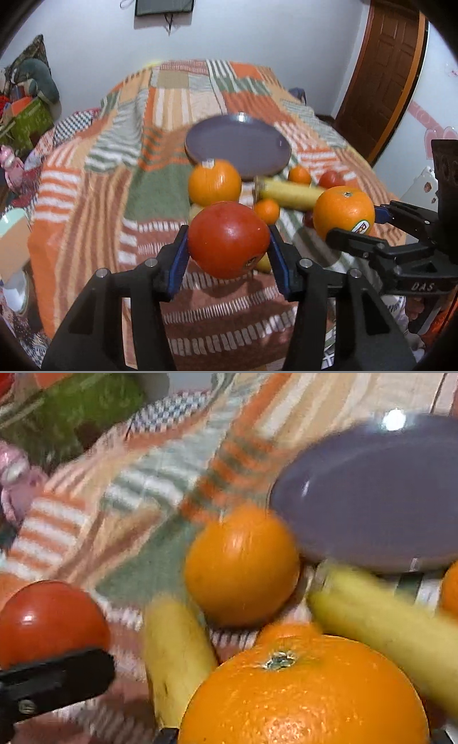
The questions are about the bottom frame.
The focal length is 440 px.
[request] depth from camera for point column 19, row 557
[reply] The depth of point column 19, row 557 is 418 mm.
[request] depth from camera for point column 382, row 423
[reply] The depth of point column 382, row 423 is 342 mm.
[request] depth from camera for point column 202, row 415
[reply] The depth of point column 202, row 415 is 614 mm.
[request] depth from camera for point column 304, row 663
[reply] The depth of point column 304, row 663 is 96 mm.
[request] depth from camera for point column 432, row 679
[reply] The depth of point column 432, row 679 is 146 mm.
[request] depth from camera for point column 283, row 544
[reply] The depth of point column 283, row 544 is 224 mm.
